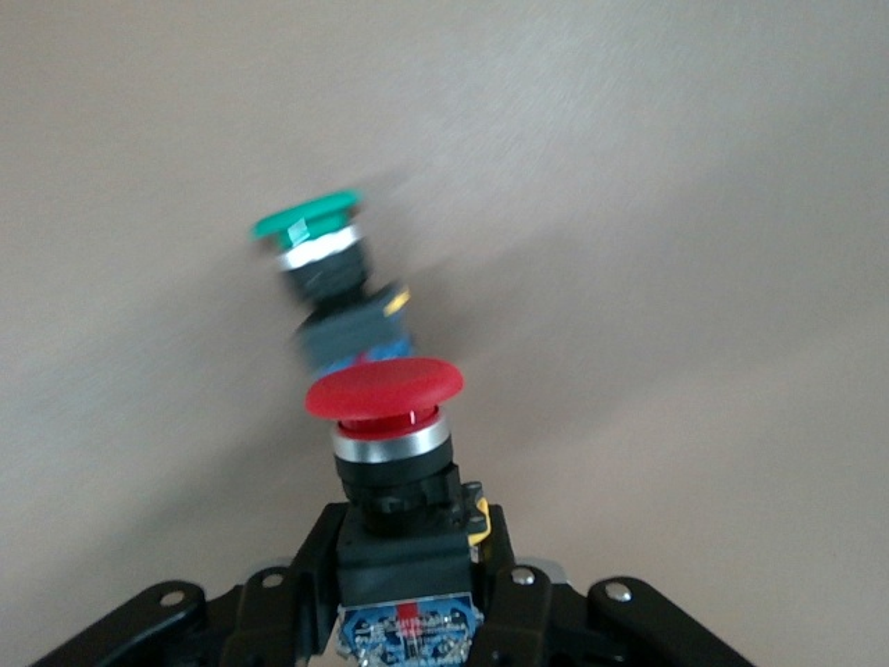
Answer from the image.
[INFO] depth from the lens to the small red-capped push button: 0.13 m
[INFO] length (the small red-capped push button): 0.04 m
